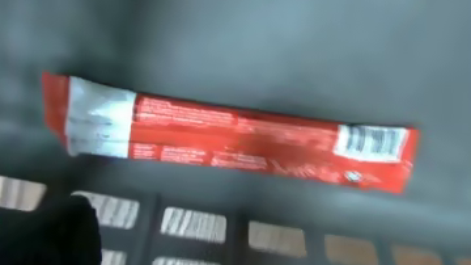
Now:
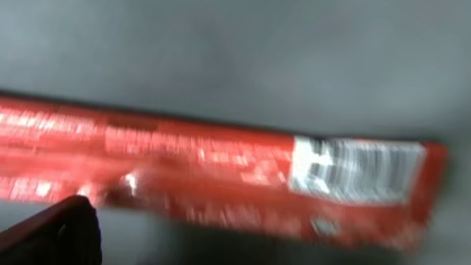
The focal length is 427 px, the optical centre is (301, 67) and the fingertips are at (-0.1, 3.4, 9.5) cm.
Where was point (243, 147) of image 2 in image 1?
[311, 130]
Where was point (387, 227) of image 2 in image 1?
[387, 175]
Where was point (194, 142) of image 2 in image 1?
[285, 127]
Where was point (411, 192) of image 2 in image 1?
[400, 154]
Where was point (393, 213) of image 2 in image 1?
[390, 166]
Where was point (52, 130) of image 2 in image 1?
[207, 120]
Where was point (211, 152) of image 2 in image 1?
[293, 133]
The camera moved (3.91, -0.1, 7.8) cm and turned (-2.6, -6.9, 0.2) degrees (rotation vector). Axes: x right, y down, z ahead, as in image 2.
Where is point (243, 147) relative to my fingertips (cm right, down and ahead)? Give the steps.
Match in image 1: (311, 130)
Lens distortion: small
Without the rotation = (311, 130) rotated by (2.6, 6.9, -0.2) degrees = (363, 111)
Disparity in x = 363 − 243 = 120 px
Pixels from centre = 363 − 301 = 62 px
Depth = (focal length × move right − pixels from centre × move ahead) ÷ disparity = (427 × 3.91 − 62 × 7.8) ÷ 120 = (1669.57 − 483.6) ÷ 120 = 1185.97 ÷ 120 = 9.9 cm
Right of the camera = (x − centre x) × depth ÷ focal length = (243 − 301) × 9.9 ÷ 427 = -1.3 cm
Down from the camera = (y − centre y) × depth ÷ focal length = (147 − 67) × 9.9 ÷ 427 = 1.9 cm
Offset = (right, down, depth) − fingertips = (-1.3, 1.9, 9.9) − (-0.1, 3.4, 9.5) = (-1.2, -1.5, 0.4) cm
Would closing now pinch that exact spot? maybe
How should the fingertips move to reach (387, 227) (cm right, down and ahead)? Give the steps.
Match in image 1: (387, 175)
Lens distortion: small
Without the rotation = (387, 175) rotated by (2.6, 6.9, -0.2) degrees = (441, 157)
Disparity in y = 157 − 227 = -70 px
Pixels from centre = 157 − 67 = 90 px
Depth = (focal length × move down − pixels from centre × move ahead) ÷ disparity = (427 × (-0.1) − 90 × 7.8) ÷ (-70) = (-42.7 − 702) ÷ (-70) = -744.7 ÷ (-70) = 10.6 cm
Right of the camera = (x − centre x) × depth ÷ focal length = (387 − 301) × 10.6 ÷ 427 = 2.1 cm
Down from the camera = (y − centre y) × depth ÷ focal length = (227 − 67) × 10.6 ÷ 427 = 4.0 cm
Offset = (right, down, depth) − fingertips = (2.1, 4.0, 10.6) − (-0.1, 3.4, 9.5) = (2.2, 0.6, 1.1) cm
Would closing now pinch that exact spot? maybe
